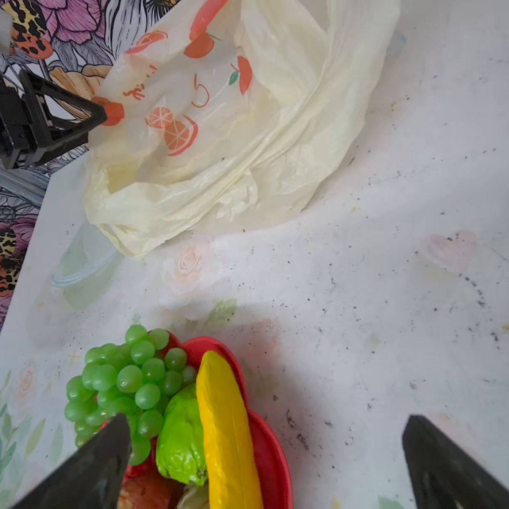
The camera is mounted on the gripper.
Left of the end effector or right of it, where's the pale-yellow plastic bag at (x=234, y=104)? -> left
Question for the scene: gripper goes 20 cm ahead in its facing direction — is the pale-yellow plastic bag at (x=234, y=104) still beyond it? -> yes
vertical offset of the pale-yellow plastic bag at (x=234, y=104) from the tool axis in the gripper's frame, in cm? -> Estimate: 10.1 cm up.
